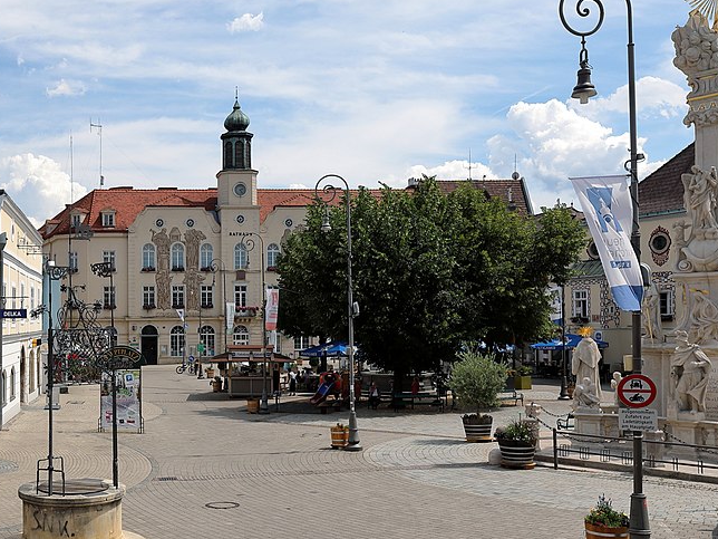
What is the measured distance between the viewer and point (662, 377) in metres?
25.5

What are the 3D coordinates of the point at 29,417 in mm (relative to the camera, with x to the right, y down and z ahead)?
(-12418, 5585, 39525)

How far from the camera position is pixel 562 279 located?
46808 millimetres

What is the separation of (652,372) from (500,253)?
17022mm

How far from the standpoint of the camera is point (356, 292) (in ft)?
126

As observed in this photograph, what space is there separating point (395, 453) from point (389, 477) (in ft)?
13.5

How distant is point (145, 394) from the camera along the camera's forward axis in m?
51.6

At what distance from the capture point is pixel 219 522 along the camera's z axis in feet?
56.6

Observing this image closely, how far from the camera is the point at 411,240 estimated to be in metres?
39.2

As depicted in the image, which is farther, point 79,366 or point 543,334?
point 543,334

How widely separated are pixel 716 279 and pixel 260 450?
12.3 m

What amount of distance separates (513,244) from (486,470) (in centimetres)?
2153

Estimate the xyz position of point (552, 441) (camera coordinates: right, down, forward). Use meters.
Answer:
(5.01, 4.44, 27.30)

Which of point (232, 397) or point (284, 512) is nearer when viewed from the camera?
point (284, 512)

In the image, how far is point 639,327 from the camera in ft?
44.9

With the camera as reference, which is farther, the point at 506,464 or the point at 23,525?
the point at 506,464

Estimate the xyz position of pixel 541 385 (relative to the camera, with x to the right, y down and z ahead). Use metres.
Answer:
(9.74, 6.19, 56.23)

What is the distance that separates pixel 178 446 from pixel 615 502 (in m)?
13.6

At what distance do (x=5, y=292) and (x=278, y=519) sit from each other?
21.4m

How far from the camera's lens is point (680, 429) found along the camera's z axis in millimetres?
23712

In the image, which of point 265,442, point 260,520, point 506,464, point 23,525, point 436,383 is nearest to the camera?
point 23,525

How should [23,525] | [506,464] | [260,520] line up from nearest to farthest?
[23,525]
[260,520]
[506,464]

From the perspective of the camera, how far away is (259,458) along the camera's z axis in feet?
85.1
